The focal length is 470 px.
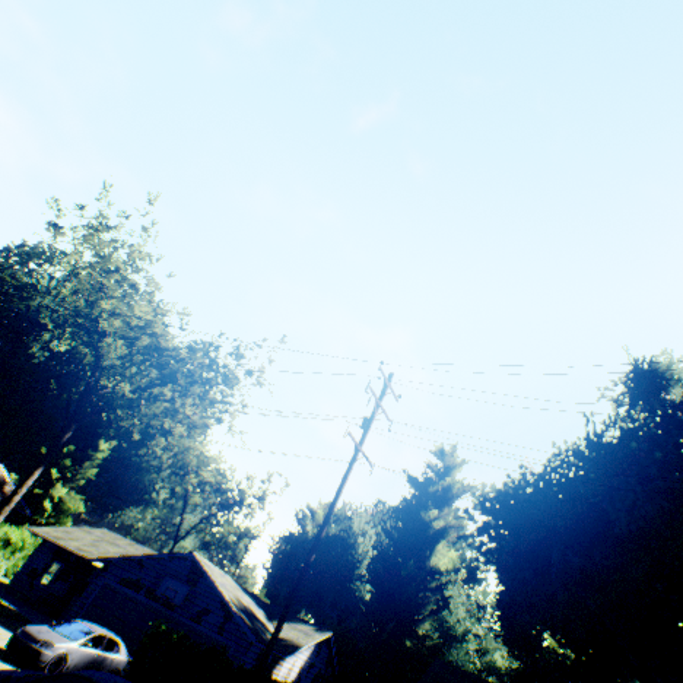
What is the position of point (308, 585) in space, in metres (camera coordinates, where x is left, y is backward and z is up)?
(3.40, -56.27, -28.07)

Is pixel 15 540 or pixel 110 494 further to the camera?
pixel 110 494

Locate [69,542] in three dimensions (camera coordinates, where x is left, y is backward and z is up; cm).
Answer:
(1848, -3519, -1371)

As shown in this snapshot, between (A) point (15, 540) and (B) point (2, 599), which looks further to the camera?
(A) point (15, 540)

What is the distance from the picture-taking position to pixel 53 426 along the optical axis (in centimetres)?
6625

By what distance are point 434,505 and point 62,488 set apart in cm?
4637

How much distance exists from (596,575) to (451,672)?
1018cm

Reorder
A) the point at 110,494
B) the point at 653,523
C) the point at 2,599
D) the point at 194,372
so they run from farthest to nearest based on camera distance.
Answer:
the point at 110,494, the point at 194,372, the point at 2,599, the point at 653,523

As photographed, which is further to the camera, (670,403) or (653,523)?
(670,403)

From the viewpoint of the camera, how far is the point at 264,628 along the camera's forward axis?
27.3m

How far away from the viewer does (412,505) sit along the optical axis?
41.2 metres

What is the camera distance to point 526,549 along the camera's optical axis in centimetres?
3197

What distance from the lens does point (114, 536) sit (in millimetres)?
40037

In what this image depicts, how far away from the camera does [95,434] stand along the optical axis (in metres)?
65.8

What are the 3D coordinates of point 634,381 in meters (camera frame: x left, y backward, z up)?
(-20.97, -31.53, -2.84)

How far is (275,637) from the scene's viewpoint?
1233 cm

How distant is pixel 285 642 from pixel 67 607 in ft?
48.8

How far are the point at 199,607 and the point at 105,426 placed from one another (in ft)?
155

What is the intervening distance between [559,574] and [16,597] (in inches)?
1355

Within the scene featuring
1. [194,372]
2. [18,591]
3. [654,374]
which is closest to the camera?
[654,374]

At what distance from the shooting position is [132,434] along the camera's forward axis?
39.5m

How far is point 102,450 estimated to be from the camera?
216ft

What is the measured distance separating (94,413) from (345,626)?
26873 mm
